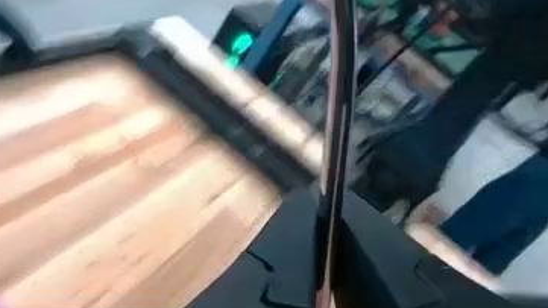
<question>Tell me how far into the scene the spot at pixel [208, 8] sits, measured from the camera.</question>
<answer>3.146 meters.</answer>
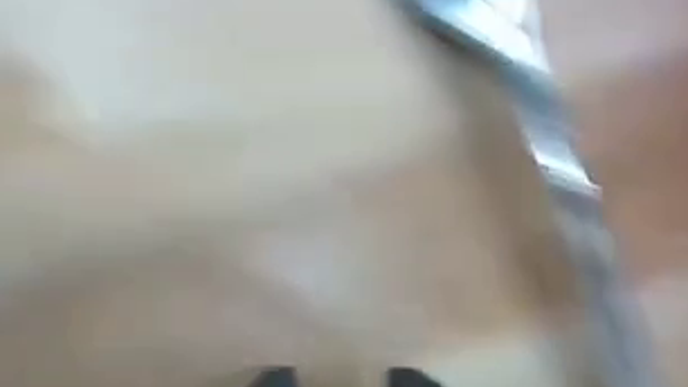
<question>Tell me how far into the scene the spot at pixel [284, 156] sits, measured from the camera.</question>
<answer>0.111 meters.</answer>
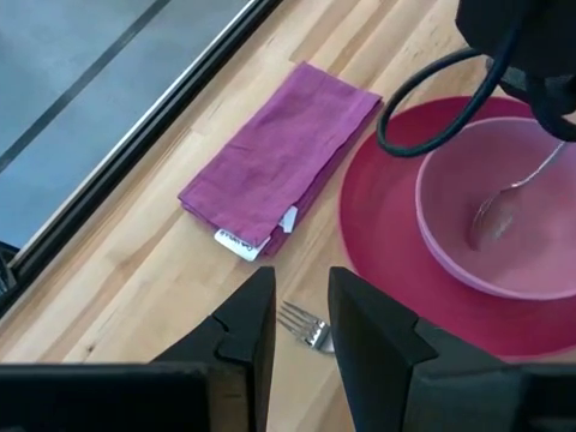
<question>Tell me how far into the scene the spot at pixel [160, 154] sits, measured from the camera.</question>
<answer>0.470 meters.</answer>
